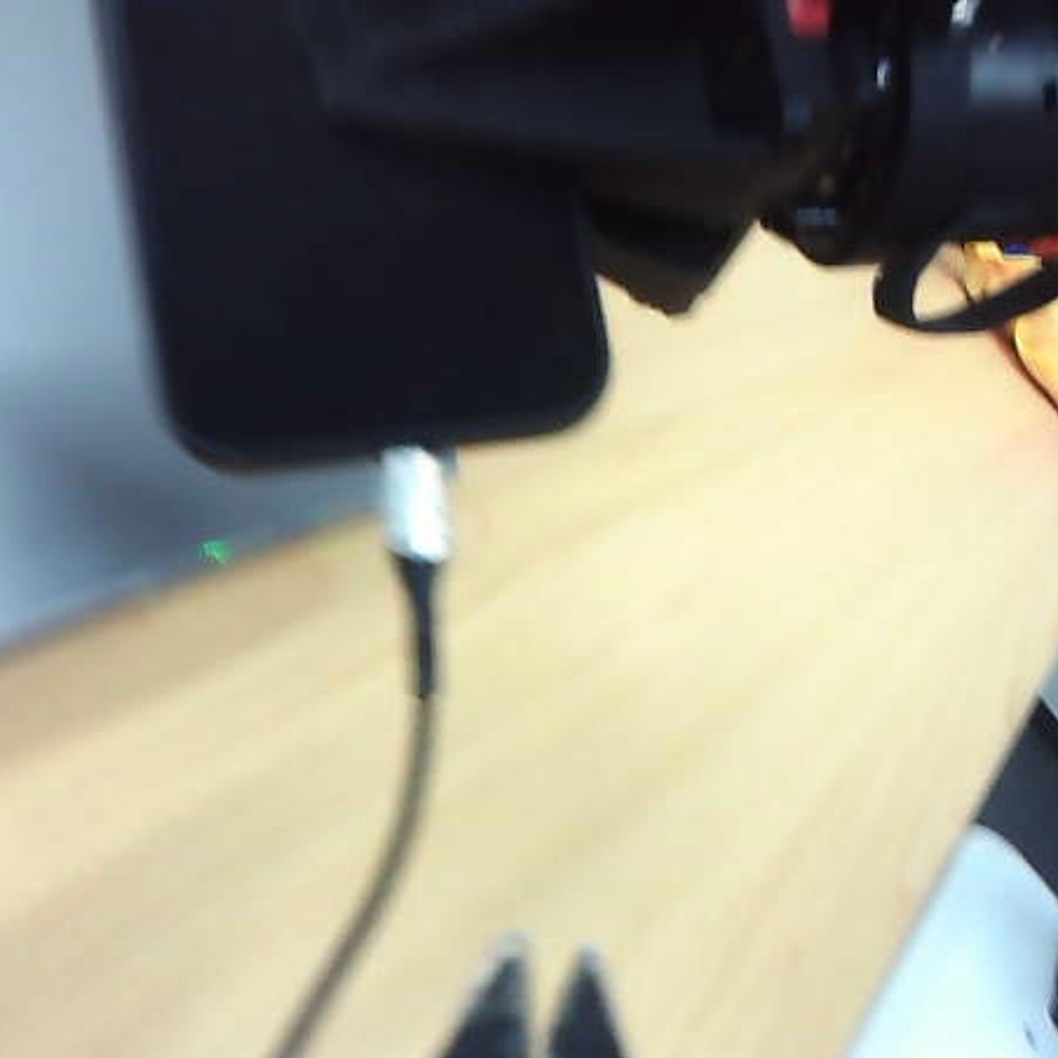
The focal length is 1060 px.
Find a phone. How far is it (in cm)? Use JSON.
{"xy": [360, 292], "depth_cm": 17.7}
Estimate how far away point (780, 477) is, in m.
0.48
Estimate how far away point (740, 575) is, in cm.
41.4
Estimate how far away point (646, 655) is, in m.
0.35
